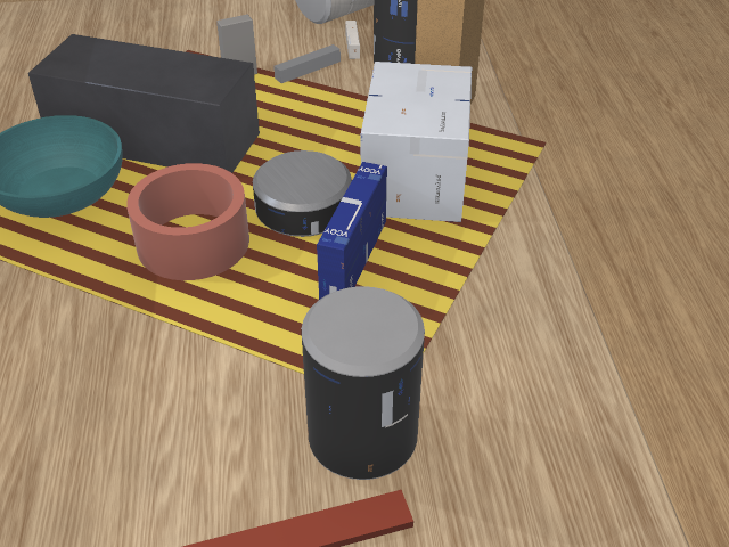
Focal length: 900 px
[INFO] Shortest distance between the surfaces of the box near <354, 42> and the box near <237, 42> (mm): 103 mm
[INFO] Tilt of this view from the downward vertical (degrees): 47°
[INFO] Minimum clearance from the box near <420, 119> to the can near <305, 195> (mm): 9 mm
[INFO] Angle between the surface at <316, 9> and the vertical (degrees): 0°
